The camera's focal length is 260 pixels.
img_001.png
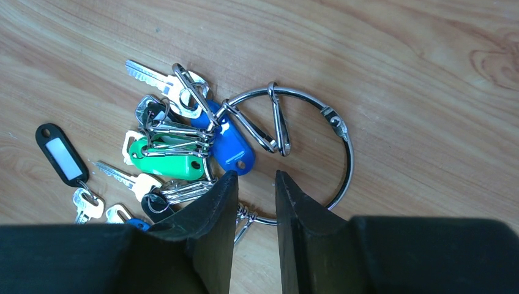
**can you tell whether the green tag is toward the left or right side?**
Left

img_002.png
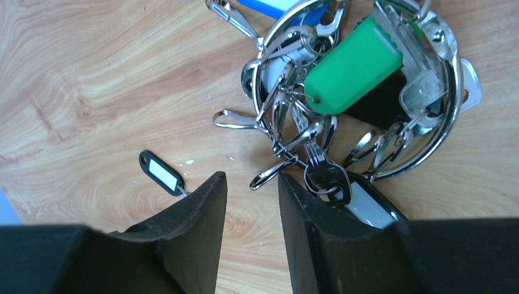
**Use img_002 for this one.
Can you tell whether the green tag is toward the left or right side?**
Right

